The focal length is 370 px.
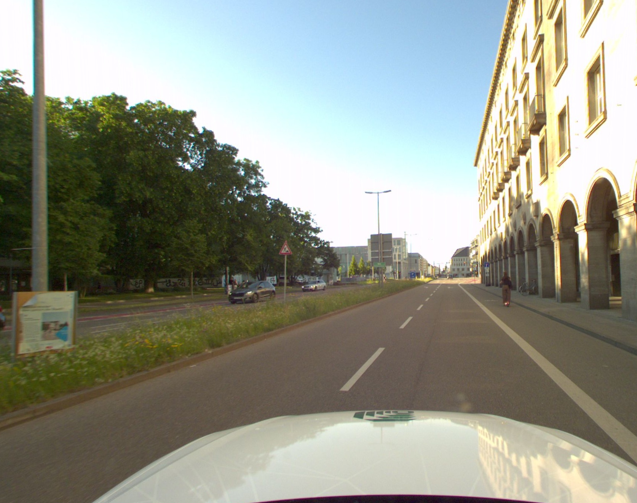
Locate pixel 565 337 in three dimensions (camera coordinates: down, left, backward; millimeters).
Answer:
(2043, -5951, -7968)

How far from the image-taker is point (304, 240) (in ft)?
236

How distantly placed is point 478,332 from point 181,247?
2814 cm

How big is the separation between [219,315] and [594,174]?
43.1ft

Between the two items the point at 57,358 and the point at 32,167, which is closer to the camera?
the point at 57,358

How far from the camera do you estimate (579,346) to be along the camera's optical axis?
6.92m

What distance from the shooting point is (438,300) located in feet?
69.9

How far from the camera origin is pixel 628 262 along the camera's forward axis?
9.64m

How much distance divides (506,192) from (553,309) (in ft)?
68.7

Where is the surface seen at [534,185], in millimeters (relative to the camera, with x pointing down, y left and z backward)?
(-4002, -13137, -20835)

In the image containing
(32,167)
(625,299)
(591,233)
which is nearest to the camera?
(32,167)

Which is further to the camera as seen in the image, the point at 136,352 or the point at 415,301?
the point at 415,301

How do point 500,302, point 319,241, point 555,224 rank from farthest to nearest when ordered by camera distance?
point 319,241
point 500,302
point 555,224

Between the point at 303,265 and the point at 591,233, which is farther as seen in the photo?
the point at 303,265

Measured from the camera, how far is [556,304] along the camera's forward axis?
578 inches

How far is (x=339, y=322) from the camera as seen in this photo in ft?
38.6

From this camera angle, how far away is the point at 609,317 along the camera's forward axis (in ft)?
32.4

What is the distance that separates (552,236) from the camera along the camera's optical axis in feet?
55.3

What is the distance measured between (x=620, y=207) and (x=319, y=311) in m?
10.3

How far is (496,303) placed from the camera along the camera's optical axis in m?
18.3

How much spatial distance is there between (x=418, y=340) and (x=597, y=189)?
9.92m

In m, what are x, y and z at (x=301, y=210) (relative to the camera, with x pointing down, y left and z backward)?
(-7.70, 2.61, -72.29)

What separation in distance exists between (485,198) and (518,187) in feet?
80.0
